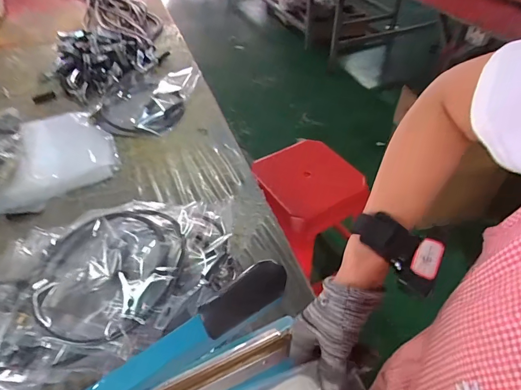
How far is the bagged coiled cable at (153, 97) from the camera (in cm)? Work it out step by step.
Edge pixels: (92, 115), (193, 91)
Real span ≈ 30.1 cm
Apparent span = √((193 - 92)² + (115 - 91)²) = 104 px
Focal length ≈ 370 px
Depth = focal length · real span / apparent span = 370 · 30.1 / 104 = 107.1 cm
